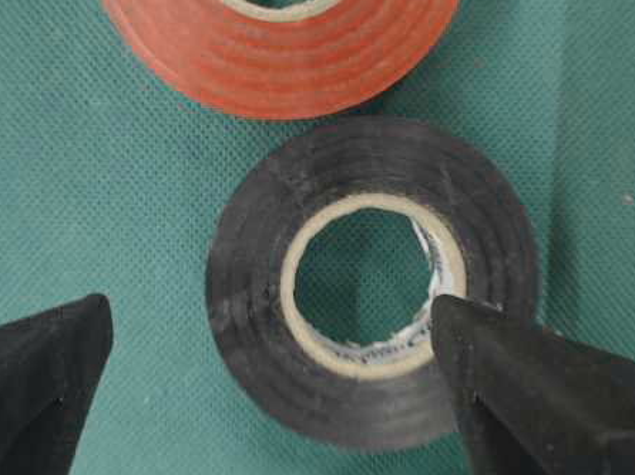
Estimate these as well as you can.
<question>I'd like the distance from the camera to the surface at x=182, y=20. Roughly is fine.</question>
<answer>About 0.17 metres.</answer>
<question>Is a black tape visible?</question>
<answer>yes</answer>
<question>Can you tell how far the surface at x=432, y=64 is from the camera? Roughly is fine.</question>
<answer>It's 0.19 metres away.</answer>
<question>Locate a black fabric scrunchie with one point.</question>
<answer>I don't see any black fabric scrunchie in this image.</answer>
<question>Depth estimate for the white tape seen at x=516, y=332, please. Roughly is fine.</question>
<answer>I can't see the white tape here.</answer>
